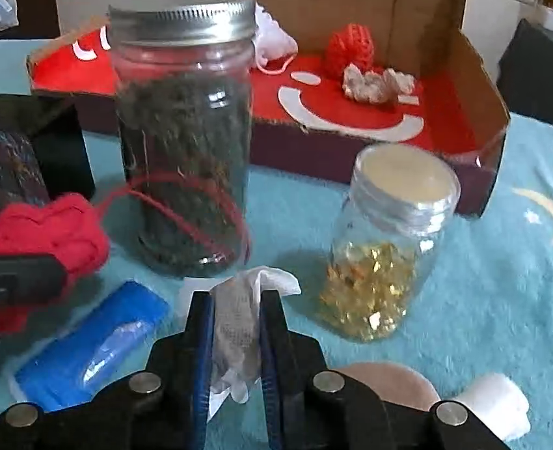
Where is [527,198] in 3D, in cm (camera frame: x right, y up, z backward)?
(19.9, 1.7, -27.2)

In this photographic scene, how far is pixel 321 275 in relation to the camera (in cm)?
20.2

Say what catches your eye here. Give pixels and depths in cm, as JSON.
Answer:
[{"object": "blue roll", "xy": [94, 346], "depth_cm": 14.1}, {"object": "white roll", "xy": [499, 401], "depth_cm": 12.8}]

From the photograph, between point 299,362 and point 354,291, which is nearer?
point 299,362

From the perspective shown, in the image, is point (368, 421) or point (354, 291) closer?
point (368, 421)

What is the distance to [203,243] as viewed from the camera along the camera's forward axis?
18.1 centimetres

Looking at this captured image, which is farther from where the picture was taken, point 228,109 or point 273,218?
point 273,218

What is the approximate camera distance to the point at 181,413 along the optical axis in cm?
7.3

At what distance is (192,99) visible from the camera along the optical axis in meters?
0.134

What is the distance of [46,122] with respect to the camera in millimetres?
174

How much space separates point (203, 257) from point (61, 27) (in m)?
1.844

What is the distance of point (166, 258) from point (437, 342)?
13.5cm

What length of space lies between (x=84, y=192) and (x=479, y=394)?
232 millimetres

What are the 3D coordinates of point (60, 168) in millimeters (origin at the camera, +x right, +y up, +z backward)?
(-117, 30, -194)

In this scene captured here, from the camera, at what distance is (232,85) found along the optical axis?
0.142 m

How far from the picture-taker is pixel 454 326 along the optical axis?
18.1 centimetres

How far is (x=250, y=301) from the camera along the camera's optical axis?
0.122m

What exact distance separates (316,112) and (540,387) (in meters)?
0.268
